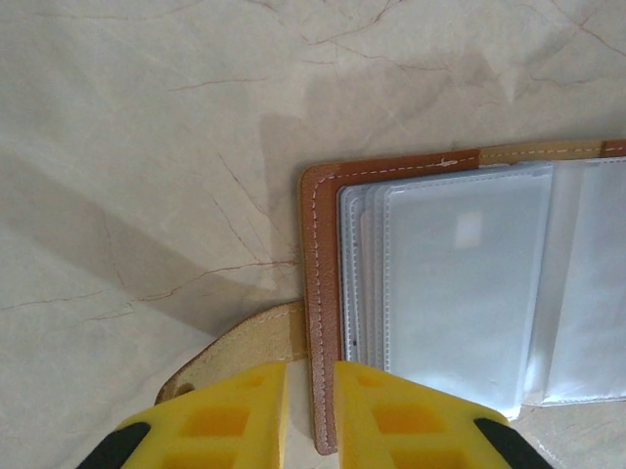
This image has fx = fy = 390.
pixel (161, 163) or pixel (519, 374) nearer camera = Pixel (161, 163).
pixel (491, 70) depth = 0.11 m.
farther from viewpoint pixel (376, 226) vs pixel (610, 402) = Pixel (610, 402).
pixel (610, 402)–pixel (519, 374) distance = 0.09 m.
